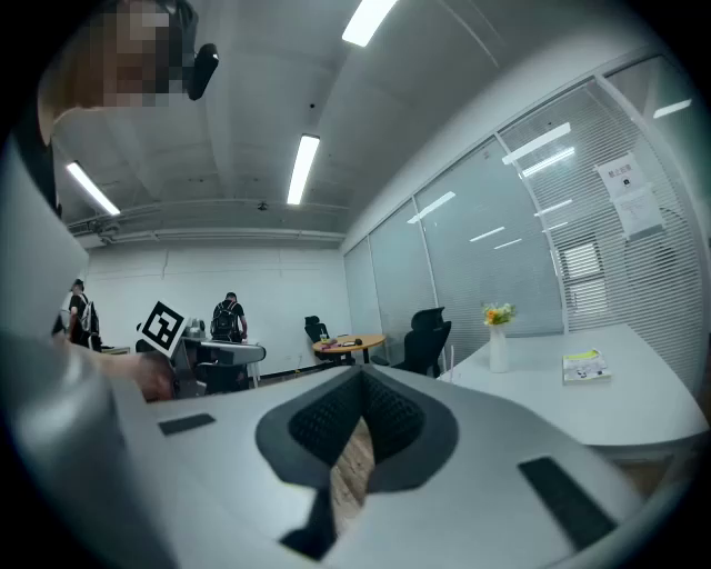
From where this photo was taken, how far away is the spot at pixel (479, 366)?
about 2.4 feet

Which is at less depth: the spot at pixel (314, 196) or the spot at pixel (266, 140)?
the spot at pixel (266, 140)

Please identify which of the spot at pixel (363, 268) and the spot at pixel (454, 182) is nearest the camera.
the spot at pixel (454, 182)

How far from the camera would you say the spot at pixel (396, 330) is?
about 7.4 feet

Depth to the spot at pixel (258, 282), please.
about 10.0 feet

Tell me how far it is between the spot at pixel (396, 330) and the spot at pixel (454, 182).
about 6.3 feet

